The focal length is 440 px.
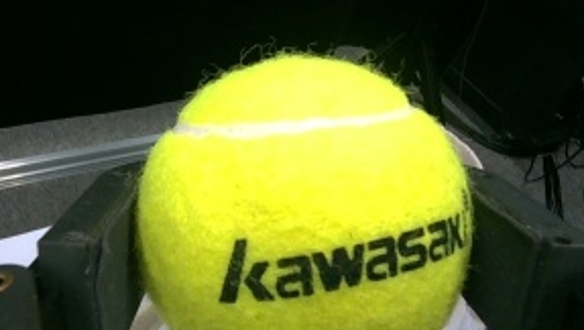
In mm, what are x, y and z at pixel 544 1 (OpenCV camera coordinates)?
(715, -467, 1309)

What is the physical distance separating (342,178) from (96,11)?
1.160 metres

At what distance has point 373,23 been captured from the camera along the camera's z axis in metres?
1.454

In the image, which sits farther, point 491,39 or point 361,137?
point 491,39

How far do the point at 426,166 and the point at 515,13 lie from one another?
5.008 ft

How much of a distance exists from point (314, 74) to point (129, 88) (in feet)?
4.249

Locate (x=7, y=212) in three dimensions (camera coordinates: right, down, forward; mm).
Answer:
(-702, 118, 1035)

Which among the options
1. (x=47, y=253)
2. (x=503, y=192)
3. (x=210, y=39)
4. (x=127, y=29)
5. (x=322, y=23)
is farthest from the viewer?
(x=322, y=23)

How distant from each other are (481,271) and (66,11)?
3.812 ft

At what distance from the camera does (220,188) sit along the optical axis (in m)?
0.067

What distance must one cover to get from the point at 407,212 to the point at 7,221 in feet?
3.924

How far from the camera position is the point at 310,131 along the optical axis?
6.8 centimetres

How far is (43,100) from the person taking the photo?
3.834 feet

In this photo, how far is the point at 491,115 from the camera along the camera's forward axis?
62.97 inches

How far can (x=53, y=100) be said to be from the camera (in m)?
1.181

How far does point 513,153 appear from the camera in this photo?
1.565 m

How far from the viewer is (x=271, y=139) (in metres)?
0.067

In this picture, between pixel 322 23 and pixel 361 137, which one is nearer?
pixel 361 137

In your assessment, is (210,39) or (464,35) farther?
(464,35)

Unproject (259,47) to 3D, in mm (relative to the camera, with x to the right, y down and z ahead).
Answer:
(-101, -357, 1345)

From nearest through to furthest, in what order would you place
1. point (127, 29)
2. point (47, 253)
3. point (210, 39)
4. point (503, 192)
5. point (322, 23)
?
point (47, 253) → point (503, 192) → point (127, 29) → point (210, 39) → point (322, 23)

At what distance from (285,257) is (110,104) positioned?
1337mm

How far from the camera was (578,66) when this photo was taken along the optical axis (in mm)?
1342
